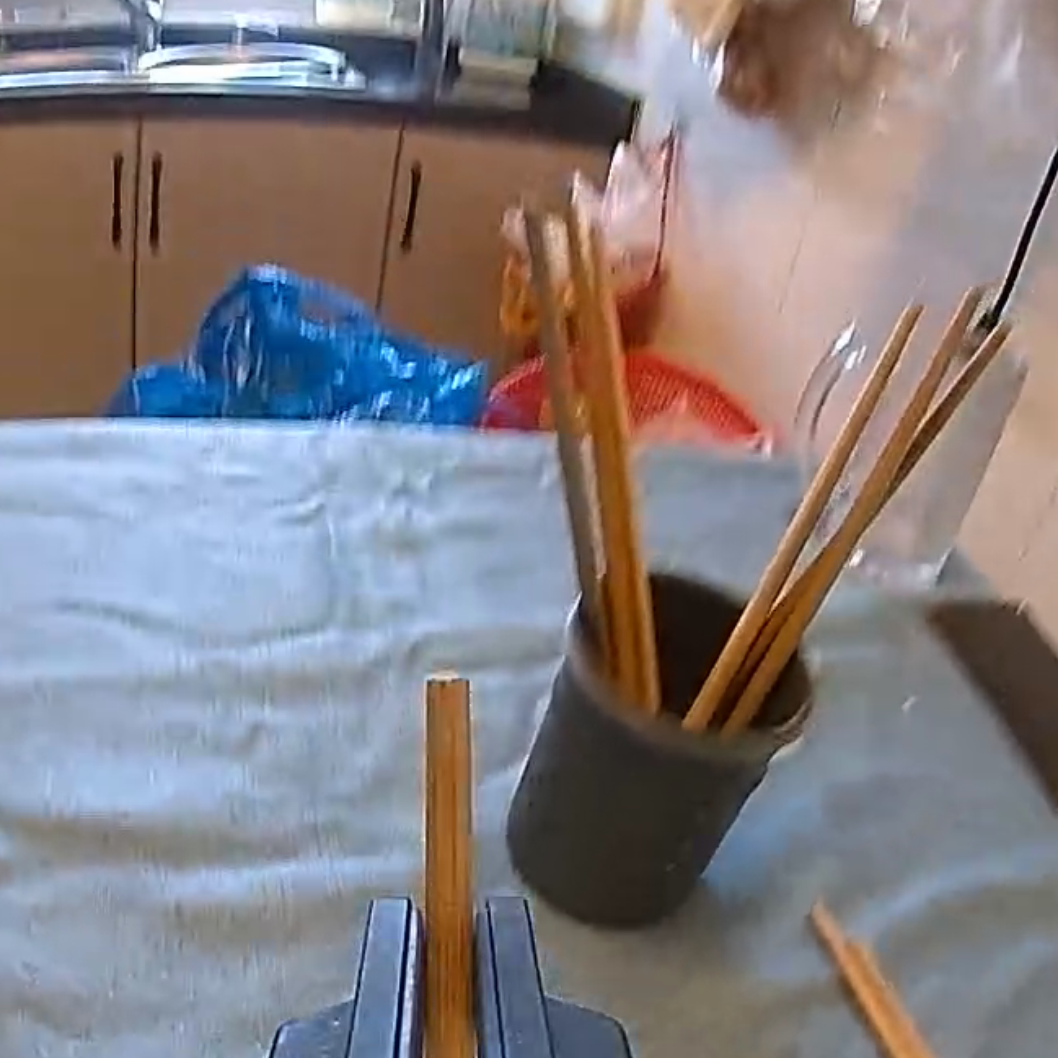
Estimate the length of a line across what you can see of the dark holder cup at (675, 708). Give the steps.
True span ≈ 12.2 cm
Edges: (603, 926), (715, 591)
Span in pixels = √((715 - 603)² + (926 - 591)²) = 353 px
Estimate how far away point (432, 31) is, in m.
1.555
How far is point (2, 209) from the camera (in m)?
1.202
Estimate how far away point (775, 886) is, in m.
0.370
